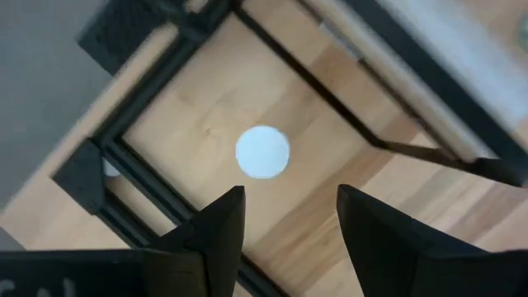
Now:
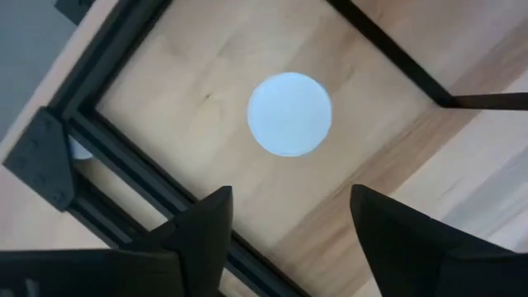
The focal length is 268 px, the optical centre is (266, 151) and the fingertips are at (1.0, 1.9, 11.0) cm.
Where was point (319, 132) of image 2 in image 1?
[281, 163]
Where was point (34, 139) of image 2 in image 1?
[76, 160]
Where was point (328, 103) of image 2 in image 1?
[287, 146]
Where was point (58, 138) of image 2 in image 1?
[95, 160]
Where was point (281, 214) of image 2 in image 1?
[258, 222]
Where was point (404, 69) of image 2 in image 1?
[348, 119]
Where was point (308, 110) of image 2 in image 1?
[272, 151]
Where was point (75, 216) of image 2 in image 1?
[102, 219]
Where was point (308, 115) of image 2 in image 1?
[273, 154]
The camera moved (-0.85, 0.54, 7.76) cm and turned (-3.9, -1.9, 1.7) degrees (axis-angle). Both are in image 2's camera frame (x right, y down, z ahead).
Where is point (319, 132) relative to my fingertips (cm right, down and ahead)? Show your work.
In image 1: (281, 163)
Lens distortion: small
With the camera's turn undone = (281, 163) rotated by (3.9, 1.9, -1.7) degrees = (290, 144)
Disparity in x = 290 − 319 = -29 px
Pixels from centre = 290 − 266 = 24 px
Depth = (focal length × move right − pixels from centre × move ahead) ÷ disparity = (268 × (-0.85) − 24 × 7.76) ÷ (-29) = (-227.8 − 186.24) ÷ (-29) = -414.04 ÷ (-29) = 14.3 cm
Right of the camera = (x − centre x) × depth ÷ focal length = (319 − 266) × 14.3 ÷ 268 = 2.8 cm
Down from the camera = (y − centre y) × depth ÷ focal length = (132 − 151) × 14.3 ÷ 268 = -1.0 cm
From the fingertips = (right, down, depth) − fingertips = (2.8, -1.0, 14.3) − (1.0, 1.9, 11.0) = (1.8, -2.9, 3.3) cm
Between the fingers? no
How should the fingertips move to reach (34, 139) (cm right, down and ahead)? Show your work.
In image 1: (76, 160)
Lens distortion: small
With the camera's turn undone = (76, 160) rotated by (3.9, 1.9, -1.7) degrees = (89, 147)
Disparity in x = 89 − 34 = 55 px
Pixels from centre = 89 − 266 = -177 px
Depth = (focal length × move right − pixels from centre × move ahead) ÷ disparity = (268 × (-0.85) − (-177) × 7.76) ÷ 55 = (-227.8 − (-1373.52)) ÷ 55 = 1145.72 ÷ 55 = 20.8 cm
Right of the camera ≈ -18.3 cm
Down from the camera ≈ -0.9 cm
From the fingertips = (right, down, depth) − fingertips = (-18.3, -0.9, 20.8) − (1.0, 1.9, 11.0) = (-19.3, -2.8, 9.8) cm
Between the fingers? no
